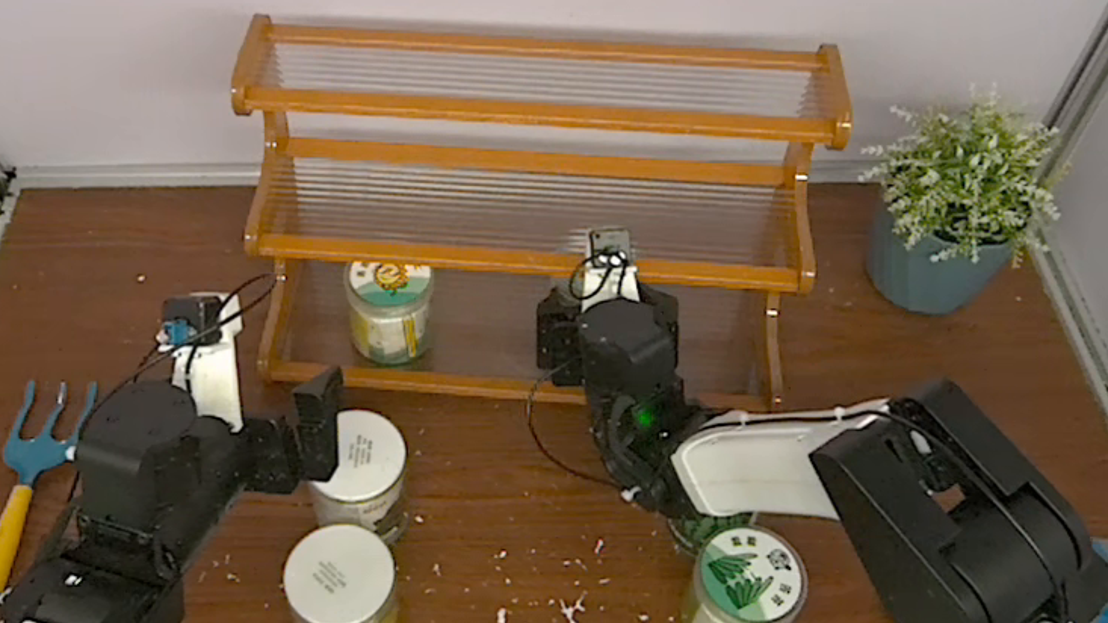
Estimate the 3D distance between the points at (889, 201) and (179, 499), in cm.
71.9
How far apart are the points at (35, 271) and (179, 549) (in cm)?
60.0
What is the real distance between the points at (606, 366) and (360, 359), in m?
0.33
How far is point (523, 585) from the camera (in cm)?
92.7
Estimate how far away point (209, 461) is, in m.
0.70
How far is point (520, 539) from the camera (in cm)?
95.3
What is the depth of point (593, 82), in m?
0.90
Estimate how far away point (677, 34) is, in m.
1.14
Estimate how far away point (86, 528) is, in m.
0.63
